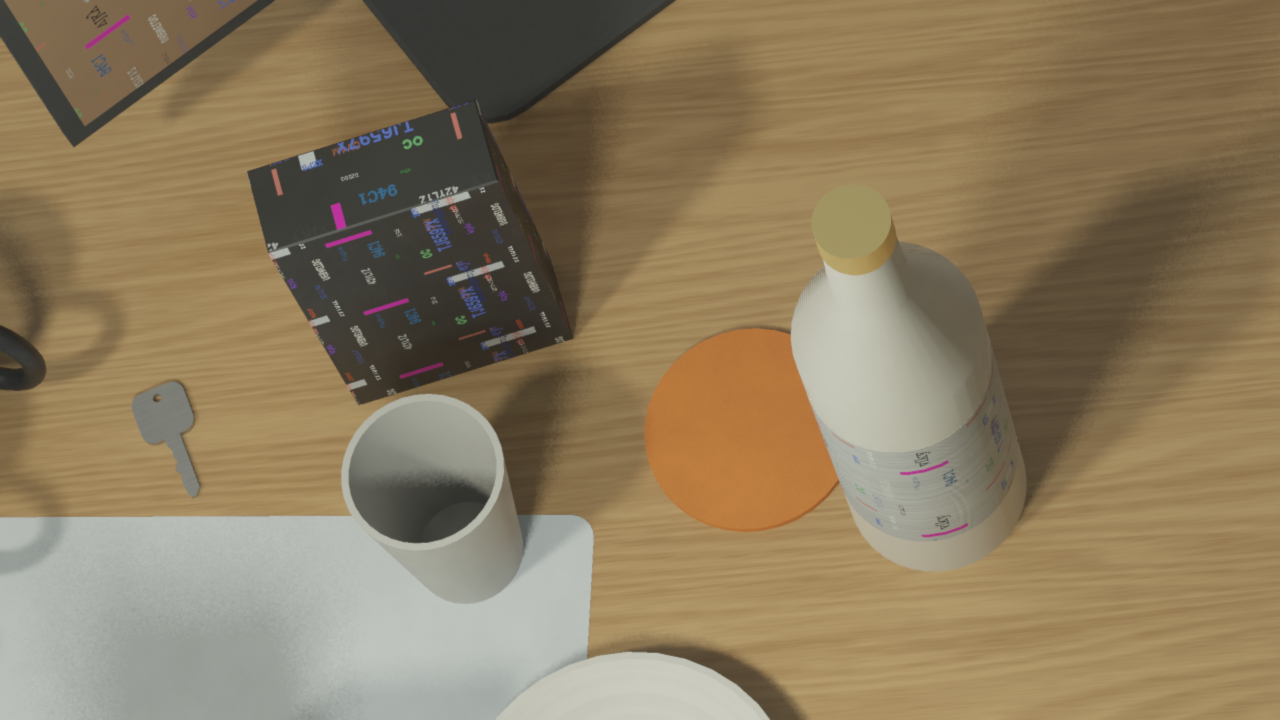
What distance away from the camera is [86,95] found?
2348mm

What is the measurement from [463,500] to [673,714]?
0.14 meters

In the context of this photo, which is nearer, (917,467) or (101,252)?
(917,467)

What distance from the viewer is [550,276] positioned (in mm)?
2360

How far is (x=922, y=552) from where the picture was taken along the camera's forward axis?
2301mm

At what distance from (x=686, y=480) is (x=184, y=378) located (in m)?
0.23

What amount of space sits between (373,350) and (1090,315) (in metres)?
0.31

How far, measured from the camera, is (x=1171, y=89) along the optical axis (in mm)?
2384

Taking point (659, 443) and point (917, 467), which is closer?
point (917, 467)

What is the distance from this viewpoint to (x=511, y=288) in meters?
2.32

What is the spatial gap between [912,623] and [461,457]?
0.663 feet

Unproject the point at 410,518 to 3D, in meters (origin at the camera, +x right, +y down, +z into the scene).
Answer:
(-0.098, 0.067, 2.345)

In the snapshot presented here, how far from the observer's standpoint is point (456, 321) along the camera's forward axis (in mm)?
2336

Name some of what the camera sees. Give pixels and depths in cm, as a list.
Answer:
- key [168, 426]: 239.9 cm
- coaster [738, 434]: 235.5 cm

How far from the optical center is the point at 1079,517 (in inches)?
91.42

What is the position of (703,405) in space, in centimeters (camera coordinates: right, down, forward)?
(2.7, 2.0, 236.2)

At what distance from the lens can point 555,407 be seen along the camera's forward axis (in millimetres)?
2377
